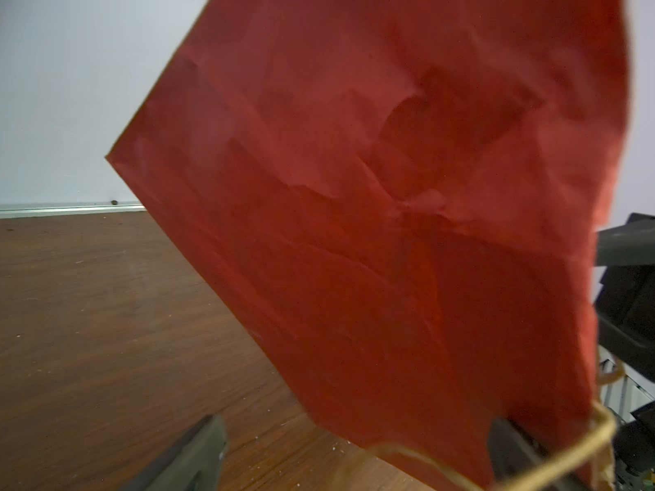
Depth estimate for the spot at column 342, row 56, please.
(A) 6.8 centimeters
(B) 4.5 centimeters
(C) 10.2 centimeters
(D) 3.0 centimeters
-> A
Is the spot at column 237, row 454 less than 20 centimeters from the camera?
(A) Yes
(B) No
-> B
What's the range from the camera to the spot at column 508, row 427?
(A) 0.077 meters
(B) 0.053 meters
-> A
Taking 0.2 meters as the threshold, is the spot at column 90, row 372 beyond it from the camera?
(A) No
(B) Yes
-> B
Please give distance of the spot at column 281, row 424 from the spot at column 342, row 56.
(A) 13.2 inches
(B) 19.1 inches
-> A
